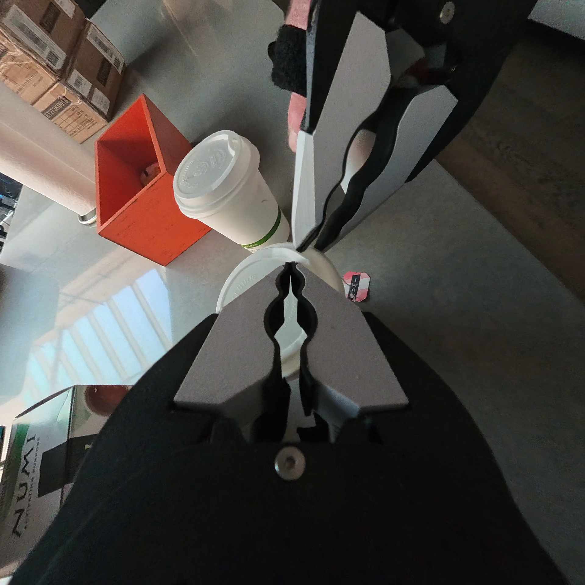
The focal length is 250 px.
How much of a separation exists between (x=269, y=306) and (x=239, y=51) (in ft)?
2.33

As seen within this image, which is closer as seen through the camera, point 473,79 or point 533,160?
point 473,79

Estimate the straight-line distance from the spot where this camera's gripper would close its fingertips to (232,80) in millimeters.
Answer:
573

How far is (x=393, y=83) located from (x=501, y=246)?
166 mm

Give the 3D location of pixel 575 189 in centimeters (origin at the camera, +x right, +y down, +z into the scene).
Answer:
(126.2, -45.8, 109.4)

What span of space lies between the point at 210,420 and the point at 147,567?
0.03m

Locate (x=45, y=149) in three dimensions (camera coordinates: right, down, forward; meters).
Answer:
(-0.466, -0.270, 0.463)

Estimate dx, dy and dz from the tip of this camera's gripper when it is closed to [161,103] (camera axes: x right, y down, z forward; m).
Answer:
(-0.339, -0.473, 0.483)

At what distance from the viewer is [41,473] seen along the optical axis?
141mm

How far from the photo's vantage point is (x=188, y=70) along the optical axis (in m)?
0.63

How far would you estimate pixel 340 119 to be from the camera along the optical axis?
10.8 centimetres

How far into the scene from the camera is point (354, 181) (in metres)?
0.14

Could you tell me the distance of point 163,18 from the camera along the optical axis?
890 mm

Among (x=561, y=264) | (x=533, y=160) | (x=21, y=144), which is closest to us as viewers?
(x=21, y=144)

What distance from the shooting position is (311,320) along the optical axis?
0.10m

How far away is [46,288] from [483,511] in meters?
0.80

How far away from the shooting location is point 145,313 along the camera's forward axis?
386 mm

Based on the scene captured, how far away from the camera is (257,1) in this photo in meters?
0.59

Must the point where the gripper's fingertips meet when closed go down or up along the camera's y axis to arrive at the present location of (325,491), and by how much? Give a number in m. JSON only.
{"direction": "down", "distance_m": 0.052}

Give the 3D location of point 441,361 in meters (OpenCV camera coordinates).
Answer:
(0.123, 0.056, 0.202)

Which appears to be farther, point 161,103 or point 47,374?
point 161,103

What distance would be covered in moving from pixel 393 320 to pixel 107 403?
23.3 cm

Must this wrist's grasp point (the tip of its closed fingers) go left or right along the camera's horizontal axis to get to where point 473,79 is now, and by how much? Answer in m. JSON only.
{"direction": "right", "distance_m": 0.083}

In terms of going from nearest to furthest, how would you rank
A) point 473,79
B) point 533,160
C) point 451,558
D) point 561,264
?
point 451,558, point 473,79, point 561,264, point 533,160

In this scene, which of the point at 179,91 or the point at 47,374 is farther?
the point at 179,91

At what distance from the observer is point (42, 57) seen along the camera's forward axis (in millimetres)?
615
